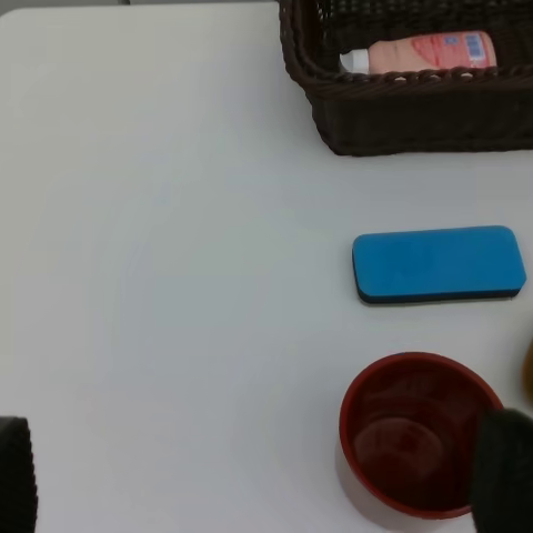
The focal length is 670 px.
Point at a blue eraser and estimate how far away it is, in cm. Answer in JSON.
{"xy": [438, 265], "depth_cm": 45.8}
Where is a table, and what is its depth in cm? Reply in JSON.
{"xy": [150, 279], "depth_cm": 48.5}
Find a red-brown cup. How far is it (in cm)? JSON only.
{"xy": [410, 426], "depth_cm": 41.6}
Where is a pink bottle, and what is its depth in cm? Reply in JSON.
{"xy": [426, 52], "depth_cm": 51.8}
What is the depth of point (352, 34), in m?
0.576
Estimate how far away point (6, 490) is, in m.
0.100
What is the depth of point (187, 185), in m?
0.524
